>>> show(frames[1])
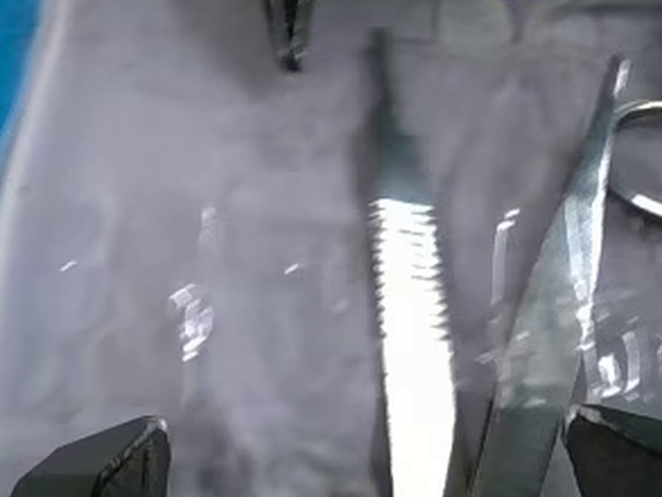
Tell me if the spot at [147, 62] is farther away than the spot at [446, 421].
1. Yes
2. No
1
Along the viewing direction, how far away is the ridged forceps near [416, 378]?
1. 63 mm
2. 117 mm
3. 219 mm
2
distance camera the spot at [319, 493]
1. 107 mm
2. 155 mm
1
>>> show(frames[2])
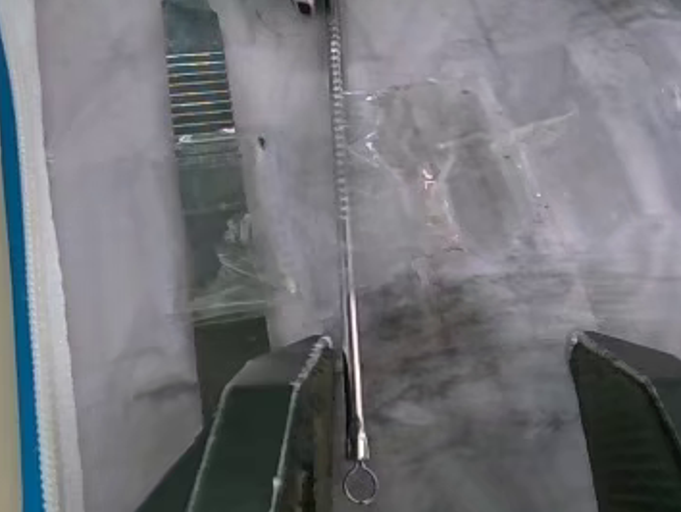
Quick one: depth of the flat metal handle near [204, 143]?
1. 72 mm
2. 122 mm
2
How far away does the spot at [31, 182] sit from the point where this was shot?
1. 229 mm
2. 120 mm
2
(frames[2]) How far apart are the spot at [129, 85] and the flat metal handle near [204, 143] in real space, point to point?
18 mm
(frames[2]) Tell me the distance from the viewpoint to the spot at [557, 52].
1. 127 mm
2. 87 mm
1
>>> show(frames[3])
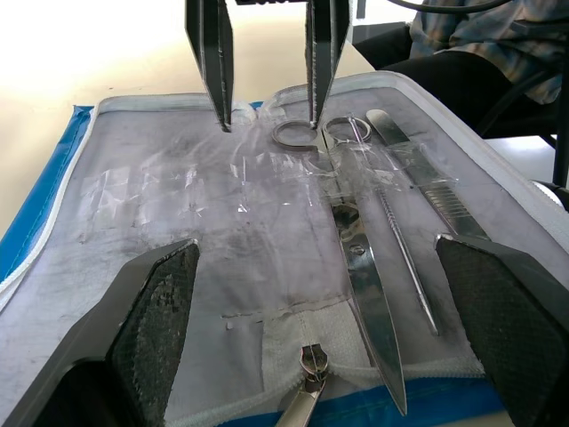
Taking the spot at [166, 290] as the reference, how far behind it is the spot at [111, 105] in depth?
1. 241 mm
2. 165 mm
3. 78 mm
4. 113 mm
4
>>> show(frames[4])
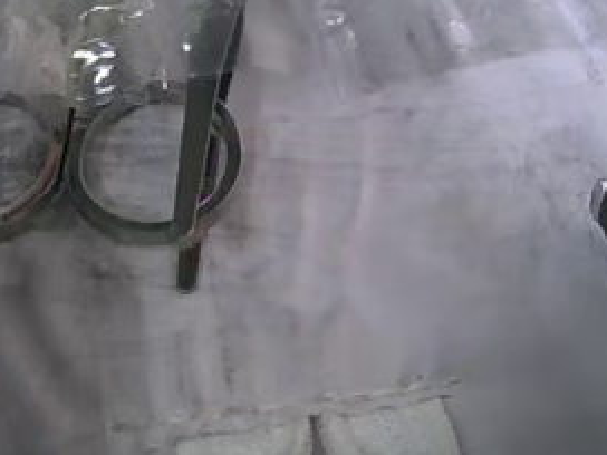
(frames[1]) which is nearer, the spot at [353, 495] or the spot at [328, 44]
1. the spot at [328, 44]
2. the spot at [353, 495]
2
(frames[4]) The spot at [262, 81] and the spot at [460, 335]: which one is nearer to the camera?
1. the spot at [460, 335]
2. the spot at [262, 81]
1
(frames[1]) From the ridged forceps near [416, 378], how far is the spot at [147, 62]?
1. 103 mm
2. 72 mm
2
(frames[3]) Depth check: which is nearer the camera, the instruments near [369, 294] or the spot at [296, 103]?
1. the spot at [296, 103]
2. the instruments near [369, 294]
2
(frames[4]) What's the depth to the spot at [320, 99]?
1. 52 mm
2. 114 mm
2
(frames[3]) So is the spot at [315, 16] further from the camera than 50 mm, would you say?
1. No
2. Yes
2
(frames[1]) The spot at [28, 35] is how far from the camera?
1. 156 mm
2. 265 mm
1
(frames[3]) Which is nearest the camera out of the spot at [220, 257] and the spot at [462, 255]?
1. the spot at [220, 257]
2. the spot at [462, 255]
2
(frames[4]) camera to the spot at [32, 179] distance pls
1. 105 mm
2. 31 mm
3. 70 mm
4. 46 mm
1
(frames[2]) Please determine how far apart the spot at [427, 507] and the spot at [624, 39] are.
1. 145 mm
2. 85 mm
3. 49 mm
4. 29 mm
2
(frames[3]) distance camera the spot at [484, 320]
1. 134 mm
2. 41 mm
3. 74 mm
3
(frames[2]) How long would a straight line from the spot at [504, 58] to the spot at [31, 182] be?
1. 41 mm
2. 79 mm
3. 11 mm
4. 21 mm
2
